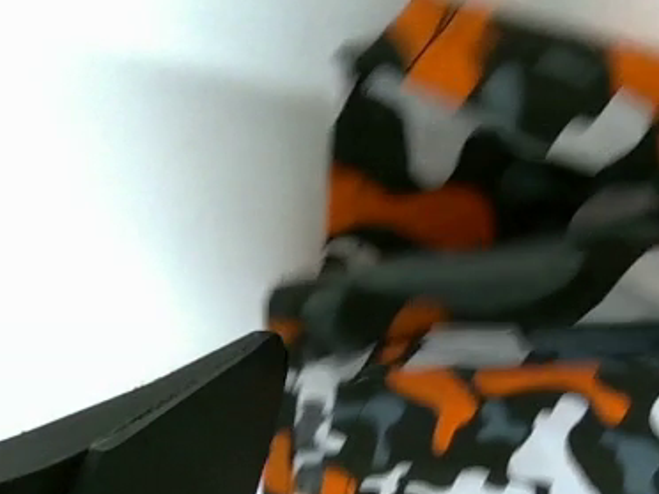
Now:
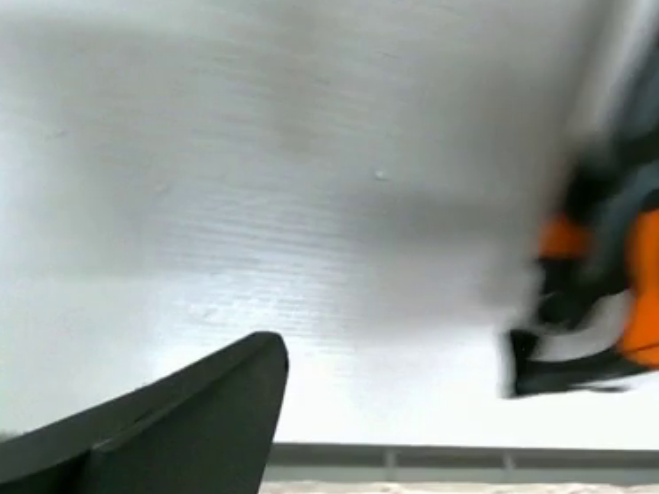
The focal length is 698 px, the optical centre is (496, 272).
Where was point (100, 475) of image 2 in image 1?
on the gripper
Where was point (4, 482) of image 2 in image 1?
on the gripper
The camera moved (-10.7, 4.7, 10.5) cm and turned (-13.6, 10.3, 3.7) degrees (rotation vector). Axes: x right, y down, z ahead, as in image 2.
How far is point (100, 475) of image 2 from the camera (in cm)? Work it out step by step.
Match in image 1: it moves with the camera, so can't triangulate
Estimated depth ~ 8.3 cm
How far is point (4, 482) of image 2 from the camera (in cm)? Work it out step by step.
Match in image 1: it moves with the camera, so can't triangulate
Estimated depth ~ 7.0 cm
